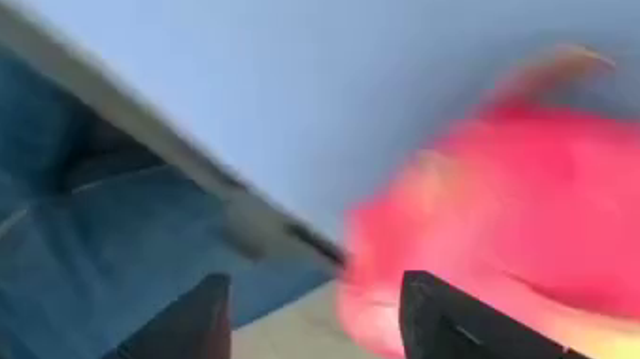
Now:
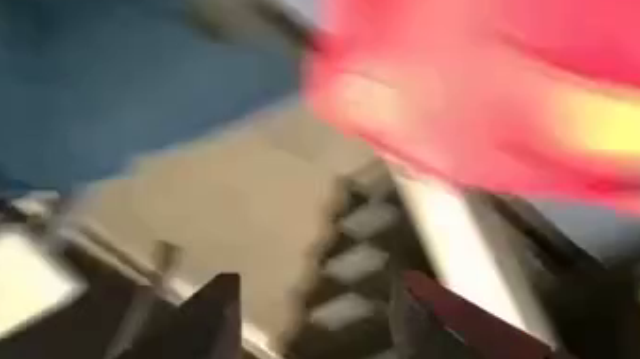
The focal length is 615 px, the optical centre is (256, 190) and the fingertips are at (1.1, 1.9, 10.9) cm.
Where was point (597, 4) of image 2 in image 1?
[572, 240]
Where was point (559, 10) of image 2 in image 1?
[542, 245]
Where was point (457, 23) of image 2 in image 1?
[459, 259]
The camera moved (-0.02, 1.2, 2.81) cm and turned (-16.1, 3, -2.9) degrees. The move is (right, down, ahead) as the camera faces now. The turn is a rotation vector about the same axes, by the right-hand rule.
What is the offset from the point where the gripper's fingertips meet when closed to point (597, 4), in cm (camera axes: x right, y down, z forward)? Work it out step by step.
Same point in image 1: (572, 240)
Lens distortion: small
With the camera's turn undone = (572, 240) rotated by (16.1, -3, 2.9) degrees = (538, 82)
Parallax in y = 82 - 4 = 78 px
Pixels from centre = 82 - 190 = -108 px
Depth = (focal length * move down - pixels from centre * move ahead) / parallax = (615 * 1.2 - (-108) * 2.81) / 78 = (738 - (-303.48)) / 78 = 1041.48 / 78 = 13.4 cm
Right of the camera = (x - centre x) * depth / focal length = (597 - 256) * 13.4 / 615 = 7.4 cm
Down from the camera = (y - centre y) * depth / focal length = (4 - 190) * 13.4 / 615 = -4.1 cm
From the fingertips = (right, down, depth) - fingertips = (7.4, -4.1, 13.4) - (1.1, 1.9, 10.9) = (6.3, -6.0, 2.5) cm
Is that point where the fingertips would close? no
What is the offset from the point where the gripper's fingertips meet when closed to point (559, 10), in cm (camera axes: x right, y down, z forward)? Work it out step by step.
Same point in image 1: (542, 245)
Lens distortion: small
With the camera's turn undone = (542, 245) rotated by (16.1, -3, 2.9) degrees = (508, 85)
Parallax in y = 85 - 10 = 75 px
Pixels from centre = 85 - 190 = -105 px
Depth = (focal length * move down - pixels from centre * move ahead) / parallax = (615 * 1.2 - (-105) * 2.81) / 75 = (738 - (-295.05)) / 75 = 1033.05 / 75 = 13.8 cm
Right of the camera = (x - centre x) * depth / focal length = (559 - 256) * 13.8 / 615 = 6.8 cm
Down from the camera = (y - centre y) * depth / focal length = (10 - 190) * 13.8 / 615 = -4.0 cm
From the fingertips = (right, down, depth) - fingertips = (6.8, -4.0, 13.8) - (1.1, 1.9, 10.9) = (5.7, -5.9, 2.9) cm
Is that point where the fingertips would close? no
